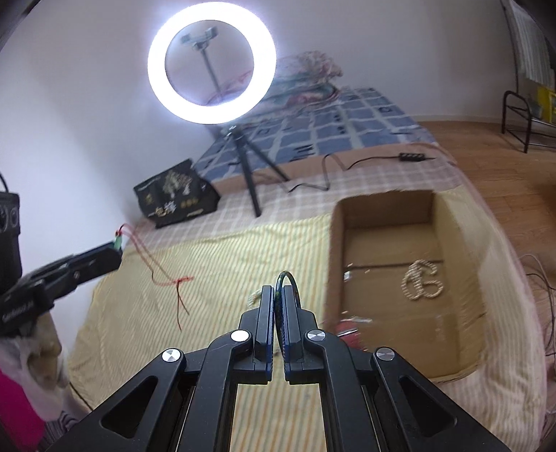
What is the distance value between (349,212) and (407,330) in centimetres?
19.8

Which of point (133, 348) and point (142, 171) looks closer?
point (133, 348)

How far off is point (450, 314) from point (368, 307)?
0.113 metres

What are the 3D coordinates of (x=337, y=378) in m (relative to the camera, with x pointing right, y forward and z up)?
(0.017, 0.052, -0.044)

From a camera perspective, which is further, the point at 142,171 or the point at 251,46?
the point at 142,171

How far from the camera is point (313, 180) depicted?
51.3 cm

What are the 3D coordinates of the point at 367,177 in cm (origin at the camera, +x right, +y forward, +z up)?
(19.6, 45.4, 10.7)

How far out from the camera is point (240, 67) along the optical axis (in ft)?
4.096

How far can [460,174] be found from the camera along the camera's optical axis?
372mm

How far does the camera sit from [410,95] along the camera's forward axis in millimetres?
1205

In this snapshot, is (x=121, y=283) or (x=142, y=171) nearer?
(x=121, y=283)

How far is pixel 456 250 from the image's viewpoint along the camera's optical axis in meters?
0.215

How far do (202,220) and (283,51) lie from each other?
134.8cm

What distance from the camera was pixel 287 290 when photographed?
11.0 cm

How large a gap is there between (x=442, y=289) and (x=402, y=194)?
0.150 meters

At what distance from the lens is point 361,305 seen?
25.8 cm

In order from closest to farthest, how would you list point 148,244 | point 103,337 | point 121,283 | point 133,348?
point 133,348 < point 103,337 < point 121,283 < point 148,244

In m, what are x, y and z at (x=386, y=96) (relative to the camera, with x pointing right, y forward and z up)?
(0.778, 1.265, 0.942)

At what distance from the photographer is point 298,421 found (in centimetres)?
17.7

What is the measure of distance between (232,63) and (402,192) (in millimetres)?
1521

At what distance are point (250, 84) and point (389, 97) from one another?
143.1 centimetres

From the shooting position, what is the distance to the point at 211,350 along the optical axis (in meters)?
0.066

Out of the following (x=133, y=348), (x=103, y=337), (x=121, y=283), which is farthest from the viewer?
(x=121, y=283)
